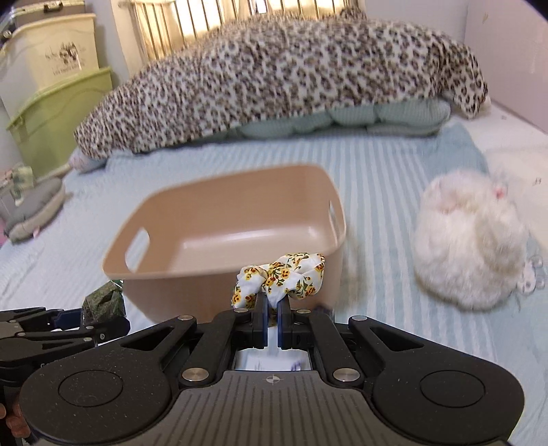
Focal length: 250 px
Question: From the camera, how far is point [203, 127]?
Answer: about 29.4 inches

Question: How far from the camera would you say point [368, 267] is?
Answer: about 13.3 inches

Question: Of point [214, 44] and point [127, 285], which one is farther from the camera?
Answer: point [214, 44]

